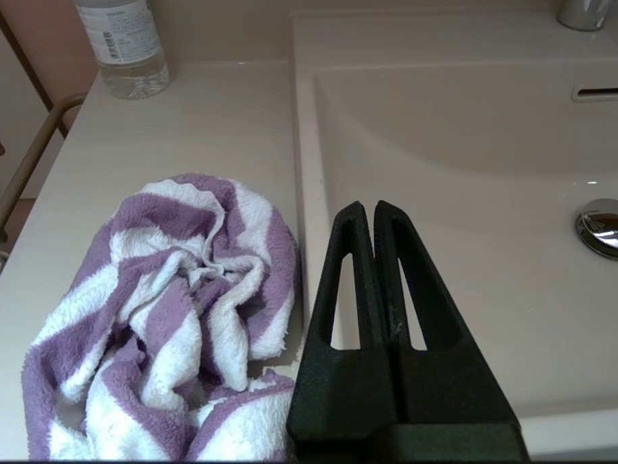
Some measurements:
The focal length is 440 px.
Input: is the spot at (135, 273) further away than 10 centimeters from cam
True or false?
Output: true
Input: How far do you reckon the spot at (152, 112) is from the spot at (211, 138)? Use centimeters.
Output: 8.6
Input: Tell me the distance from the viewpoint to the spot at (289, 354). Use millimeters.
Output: 263
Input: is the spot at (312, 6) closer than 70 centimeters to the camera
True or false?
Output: true
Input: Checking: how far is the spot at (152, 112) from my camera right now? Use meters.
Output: 0.492
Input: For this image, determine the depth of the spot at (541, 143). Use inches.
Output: 17.9
